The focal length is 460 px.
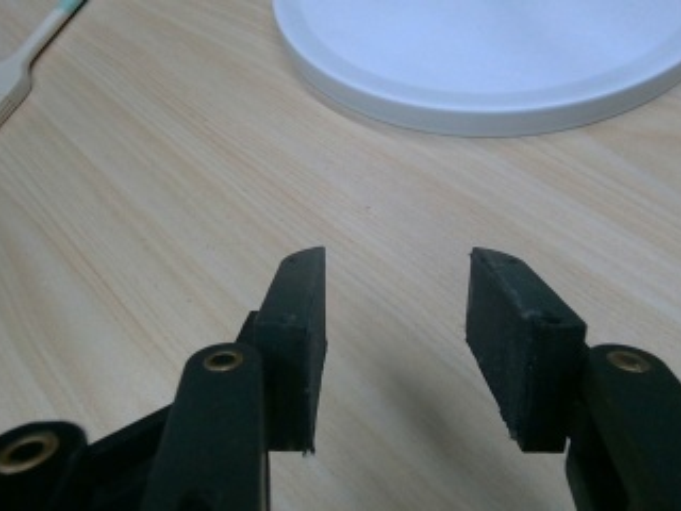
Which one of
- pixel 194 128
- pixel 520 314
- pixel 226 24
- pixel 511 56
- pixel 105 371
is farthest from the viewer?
pixel 226 24

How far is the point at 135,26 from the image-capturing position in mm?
254

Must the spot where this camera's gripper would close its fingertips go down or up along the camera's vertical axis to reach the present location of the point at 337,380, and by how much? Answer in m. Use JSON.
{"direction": "down", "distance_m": 0.031}

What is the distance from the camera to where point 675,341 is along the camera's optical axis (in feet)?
0.421

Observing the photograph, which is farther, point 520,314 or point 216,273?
point 216,273

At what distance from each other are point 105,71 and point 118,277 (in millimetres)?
126

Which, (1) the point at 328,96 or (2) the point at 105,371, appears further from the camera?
(1) the point at 328,96

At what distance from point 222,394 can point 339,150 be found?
13.8 centimetres

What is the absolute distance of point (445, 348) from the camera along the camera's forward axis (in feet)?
0.457

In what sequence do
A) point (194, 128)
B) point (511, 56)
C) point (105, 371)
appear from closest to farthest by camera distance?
1. point (105, 371)
2. point (511, 56)
3. point (194, 128)

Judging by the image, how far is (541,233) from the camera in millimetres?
152

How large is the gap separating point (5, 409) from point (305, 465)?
10.3cm

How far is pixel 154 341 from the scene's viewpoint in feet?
0.515

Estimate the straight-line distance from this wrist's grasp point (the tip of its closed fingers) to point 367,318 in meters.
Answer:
0.039

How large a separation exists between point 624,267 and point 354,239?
8.8 centimetres

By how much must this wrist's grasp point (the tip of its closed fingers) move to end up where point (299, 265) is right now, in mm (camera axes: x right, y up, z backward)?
(-21, 5, 21)

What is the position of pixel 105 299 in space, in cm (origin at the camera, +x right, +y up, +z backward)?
(-8.4, -1.6, -16.9)

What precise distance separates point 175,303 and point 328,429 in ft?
0.230

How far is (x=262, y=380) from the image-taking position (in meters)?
0.065

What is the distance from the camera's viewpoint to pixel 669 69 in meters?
0.163

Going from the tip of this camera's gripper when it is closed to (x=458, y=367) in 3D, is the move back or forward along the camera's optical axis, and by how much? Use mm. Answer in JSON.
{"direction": "forward", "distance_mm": 24}

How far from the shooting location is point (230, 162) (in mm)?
191

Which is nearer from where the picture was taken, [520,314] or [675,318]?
[520,314]

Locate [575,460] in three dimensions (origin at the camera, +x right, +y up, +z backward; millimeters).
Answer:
(35, -30, -67)

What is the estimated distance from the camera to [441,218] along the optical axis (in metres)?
0.162

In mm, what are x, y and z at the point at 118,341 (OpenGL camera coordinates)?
(-75, -29, -159)

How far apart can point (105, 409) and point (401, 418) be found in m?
0.093
